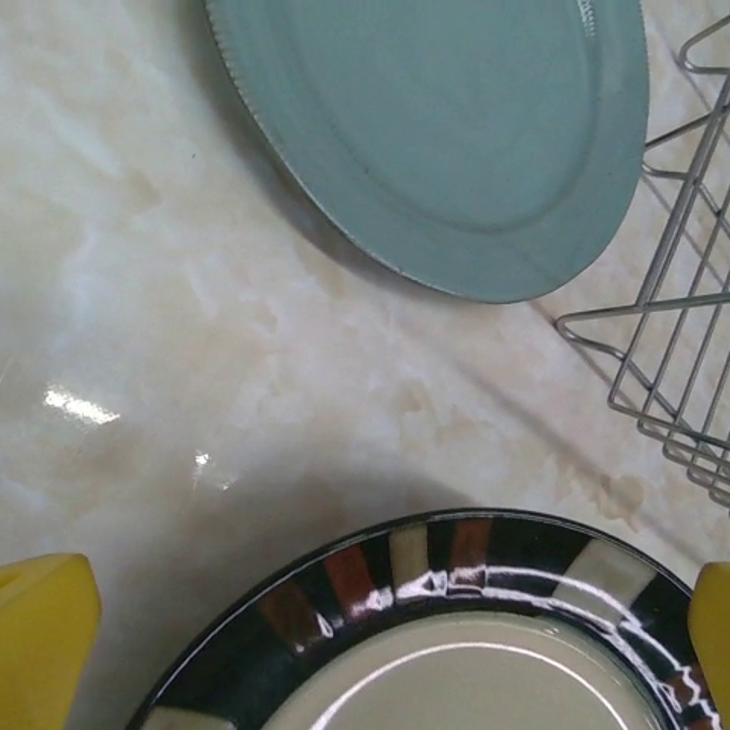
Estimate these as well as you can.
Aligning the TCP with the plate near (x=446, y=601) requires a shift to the right.
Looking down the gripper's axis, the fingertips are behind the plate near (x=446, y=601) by 64 mm.
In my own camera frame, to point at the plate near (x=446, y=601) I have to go down.
